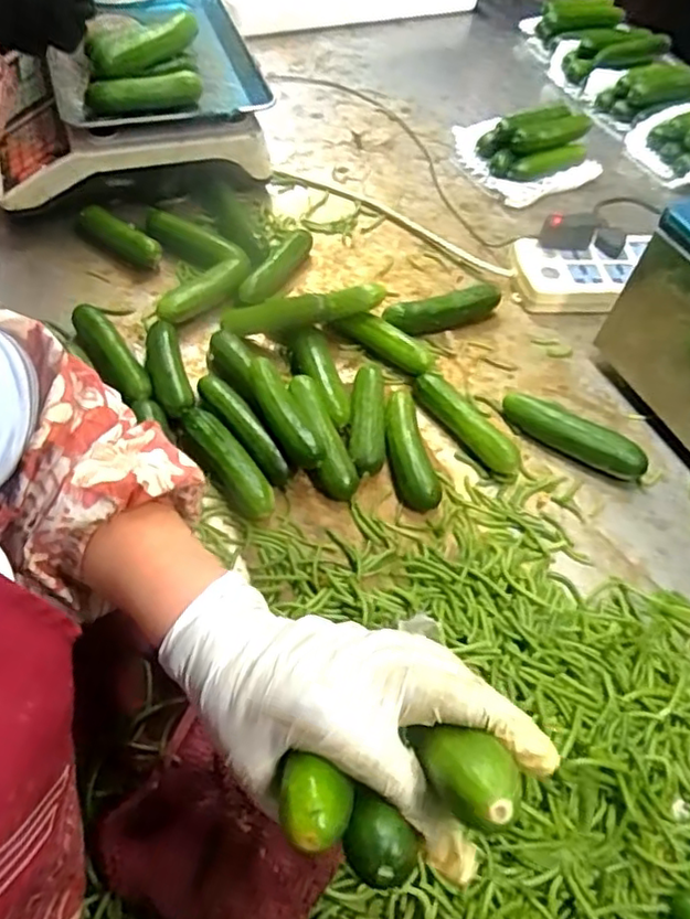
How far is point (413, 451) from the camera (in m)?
0.601
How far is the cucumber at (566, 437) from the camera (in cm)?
63.1
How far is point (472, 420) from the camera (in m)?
0.615
